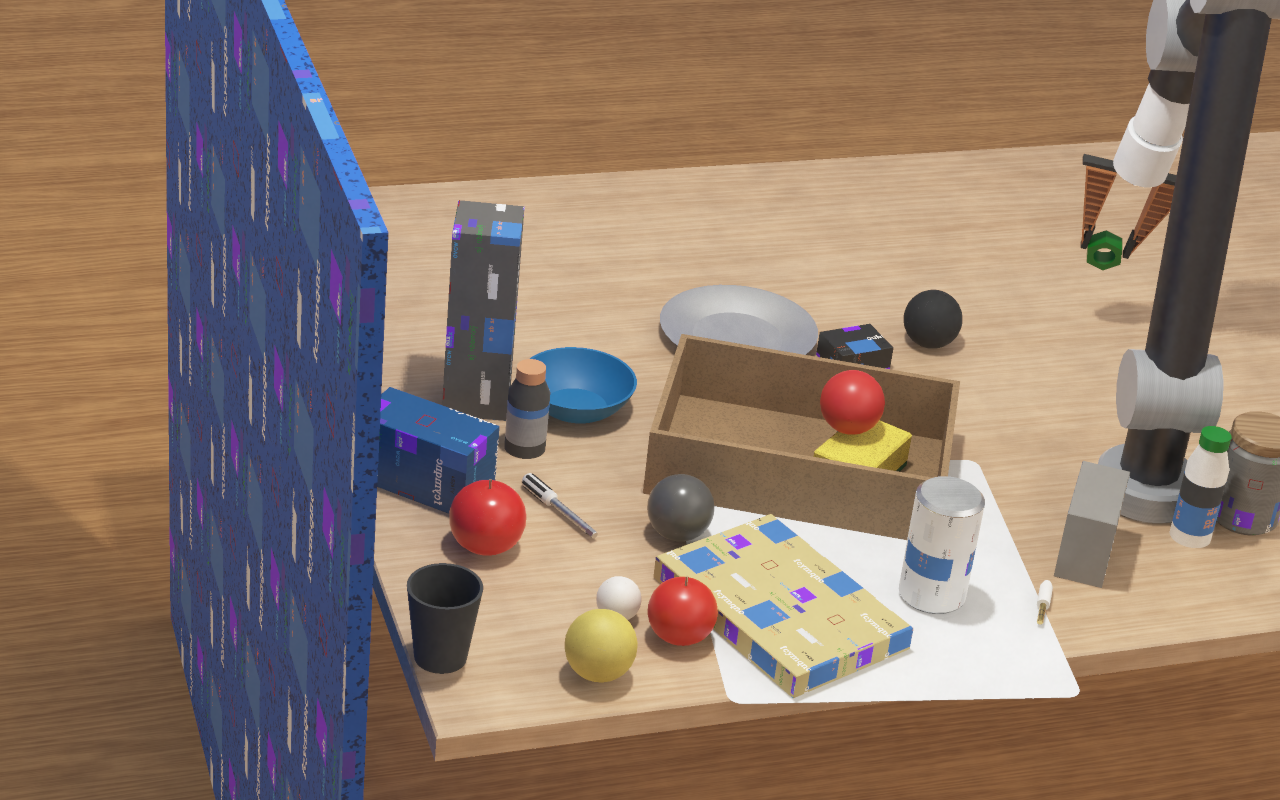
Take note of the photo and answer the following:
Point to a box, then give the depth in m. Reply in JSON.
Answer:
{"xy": [856, 346], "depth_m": 2.791}

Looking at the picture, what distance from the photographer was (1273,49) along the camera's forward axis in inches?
208.06

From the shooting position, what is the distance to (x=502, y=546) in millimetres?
2425

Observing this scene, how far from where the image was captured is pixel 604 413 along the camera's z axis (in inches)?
103.68

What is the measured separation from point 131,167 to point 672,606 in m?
2.329

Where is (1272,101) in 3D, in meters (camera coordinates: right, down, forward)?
(1.270, -0.599, 5.062)

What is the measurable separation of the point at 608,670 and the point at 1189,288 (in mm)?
712

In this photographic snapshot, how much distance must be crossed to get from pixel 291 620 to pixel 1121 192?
1.364m

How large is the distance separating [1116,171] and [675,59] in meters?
2.285

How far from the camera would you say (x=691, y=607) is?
232.4cm

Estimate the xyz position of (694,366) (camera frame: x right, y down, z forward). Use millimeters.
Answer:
(58, -36, 2703)

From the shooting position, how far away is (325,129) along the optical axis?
2.048m

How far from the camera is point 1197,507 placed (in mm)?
2549

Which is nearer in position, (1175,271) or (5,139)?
(1175,271)

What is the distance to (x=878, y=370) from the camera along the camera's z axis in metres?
2.667

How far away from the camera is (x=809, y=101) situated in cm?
486.1

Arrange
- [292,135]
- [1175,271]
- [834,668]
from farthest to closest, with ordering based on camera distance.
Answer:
[1175,271] > [834,668] > [292,135]

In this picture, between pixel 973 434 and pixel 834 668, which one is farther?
pixel 973 434

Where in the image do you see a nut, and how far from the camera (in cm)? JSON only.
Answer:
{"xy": [1104, 257], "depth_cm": 288.2}
